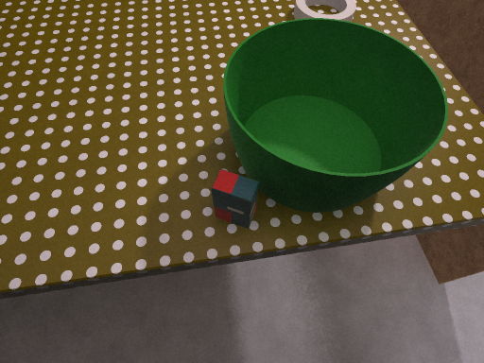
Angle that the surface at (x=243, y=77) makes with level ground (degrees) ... 83
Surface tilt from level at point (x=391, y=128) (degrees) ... 78
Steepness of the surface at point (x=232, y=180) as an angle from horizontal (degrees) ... 0
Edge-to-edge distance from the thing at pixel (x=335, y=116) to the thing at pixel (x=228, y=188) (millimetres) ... 11
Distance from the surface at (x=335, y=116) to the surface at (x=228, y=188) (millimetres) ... 224
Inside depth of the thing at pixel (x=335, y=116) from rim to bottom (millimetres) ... 107
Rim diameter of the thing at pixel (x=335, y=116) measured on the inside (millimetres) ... 218
